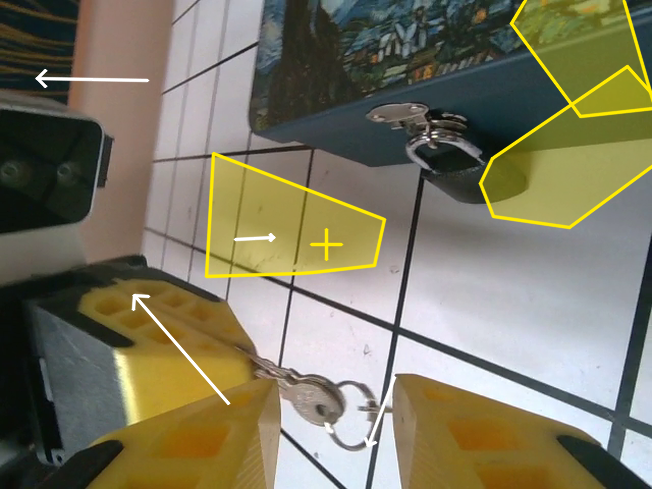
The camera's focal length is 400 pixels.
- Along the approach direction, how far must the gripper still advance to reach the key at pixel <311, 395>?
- 0.7in.
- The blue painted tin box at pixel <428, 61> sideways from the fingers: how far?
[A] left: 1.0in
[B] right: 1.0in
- B
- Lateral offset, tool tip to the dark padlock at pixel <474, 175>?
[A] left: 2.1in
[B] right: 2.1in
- B
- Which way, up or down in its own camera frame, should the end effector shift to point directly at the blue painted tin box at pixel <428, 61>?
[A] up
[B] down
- A
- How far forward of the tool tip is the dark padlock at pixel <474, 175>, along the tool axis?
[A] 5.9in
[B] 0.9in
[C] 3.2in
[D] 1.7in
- C
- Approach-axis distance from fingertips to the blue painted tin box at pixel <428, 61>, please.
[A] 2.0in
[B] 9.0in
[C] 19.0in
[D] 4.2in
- A
